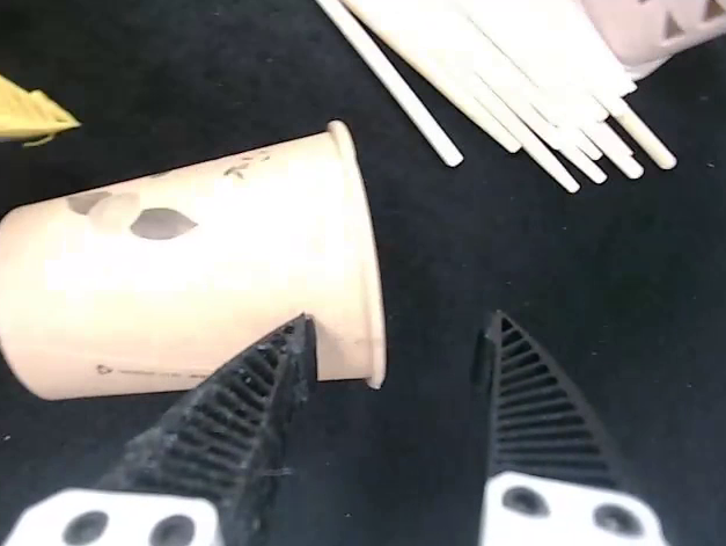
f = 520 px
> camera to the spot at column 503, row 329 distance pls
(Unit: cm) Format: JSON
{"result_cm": 12.3}
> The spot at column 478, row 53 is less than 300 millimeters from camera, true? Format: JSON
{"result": true}
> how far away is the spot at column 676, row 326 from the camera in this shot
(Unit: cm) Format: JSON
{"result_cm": 22.2}
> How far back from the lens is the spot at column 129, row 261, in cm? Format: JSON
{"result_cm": 13.2}
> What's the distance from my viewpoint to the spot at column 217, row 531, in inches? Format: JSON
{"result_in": 2.9}
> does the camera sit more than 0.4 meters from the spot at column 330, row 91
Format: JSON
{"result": false}
